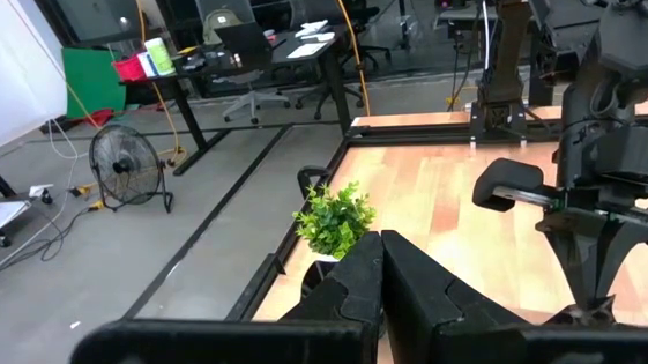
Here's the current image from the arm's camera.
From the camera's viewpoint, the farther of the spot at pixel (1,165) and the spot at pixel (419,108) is the spot at pixel (1,165).
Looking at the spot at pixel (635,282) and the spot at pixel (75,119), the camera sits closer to the spot at pixel (635,282).
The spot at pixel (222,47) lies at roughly 249 centimeters from the camera.
